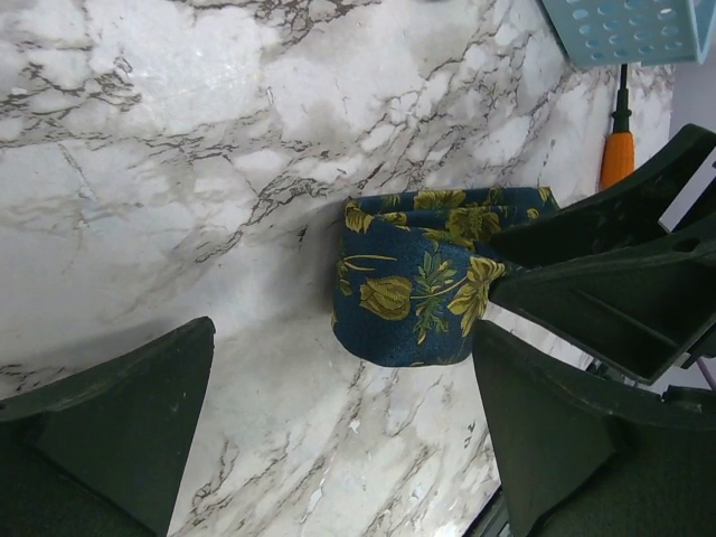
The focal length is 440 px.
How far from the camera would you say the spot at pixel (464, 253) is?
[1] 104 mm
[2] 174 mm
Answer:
2
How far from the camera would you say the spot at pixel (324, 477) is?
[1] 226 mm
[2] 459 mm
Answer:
1
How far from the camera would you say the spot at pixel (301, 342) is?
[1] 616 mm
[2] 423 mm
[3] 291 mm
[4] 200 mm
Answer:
4
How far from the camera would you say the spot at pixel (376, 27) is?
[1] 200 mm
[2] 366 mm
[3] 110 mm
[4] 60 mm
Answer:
1
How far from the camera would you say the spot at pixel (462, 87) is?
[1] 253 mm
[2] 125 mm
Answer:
1
